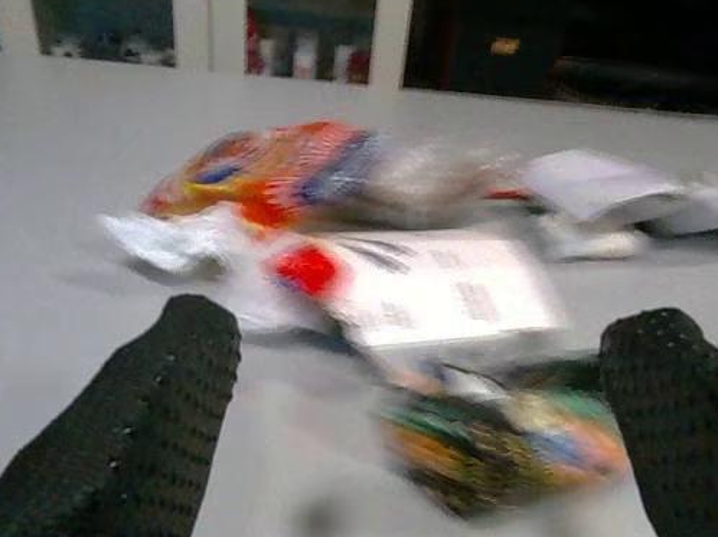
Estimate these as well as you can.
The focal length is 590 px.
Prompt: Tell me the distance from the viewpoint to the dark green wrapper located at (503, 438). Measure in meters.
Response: approximately 0.171m

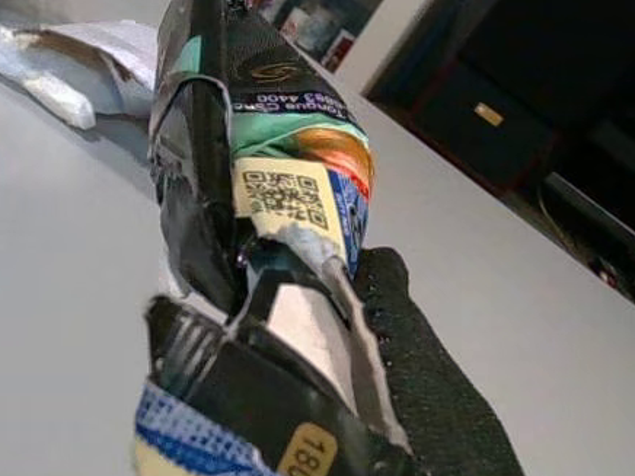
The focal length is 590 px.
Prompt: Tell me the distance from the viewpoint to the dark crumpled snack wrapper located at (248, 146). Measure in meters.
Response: approximately 0.078m

